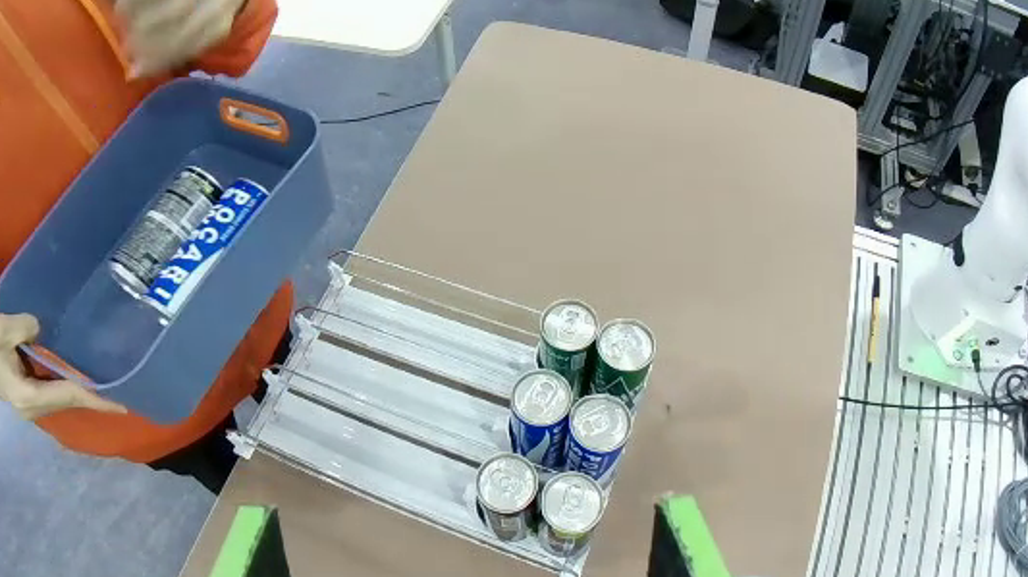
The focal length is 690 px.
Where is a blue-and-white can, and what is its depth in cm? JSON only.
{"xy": [541, 398], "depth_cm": 56.9}
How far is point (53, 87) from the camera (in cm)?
49.3
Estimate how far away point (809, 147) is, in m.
0.889
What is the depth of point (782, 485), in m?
0.650
